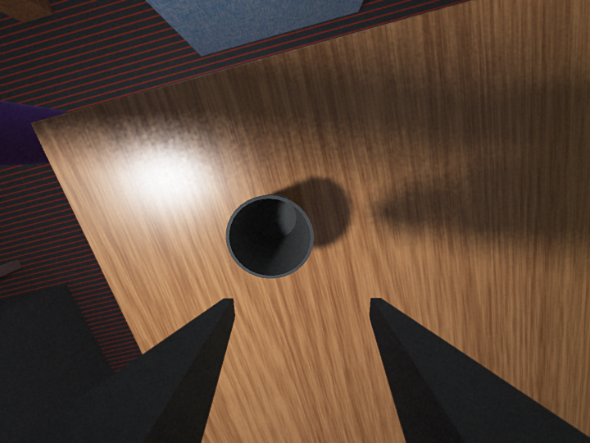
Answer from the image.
Can you tell how far the cup at x=270, y=236 is from the camera in centimeters?
31.3
Is the gap between the camera and the spot at pixel x=569, y=15 smaller than 45 cm? Write 1 for yes and 0 for no.
1
Compare the spot at pixel x=447, y=53 with the spot at pixel x=462, y=335: which one is closer to the camera?
spot at pixel x=447, y=53
